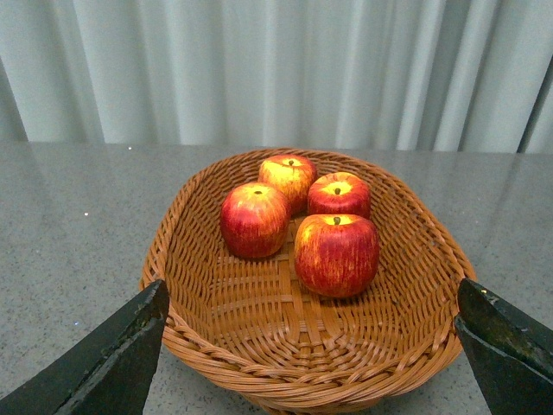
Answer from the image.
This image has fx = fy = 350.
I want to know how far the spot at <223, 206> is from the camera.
13.0 inches
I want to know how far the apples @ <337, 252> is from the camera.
10.2 inches
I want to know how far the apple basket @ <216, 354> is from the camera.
7.0 inches
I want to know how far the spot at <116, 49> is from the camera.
23.6 inches
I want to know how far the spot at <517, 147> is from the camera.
26.2 inches
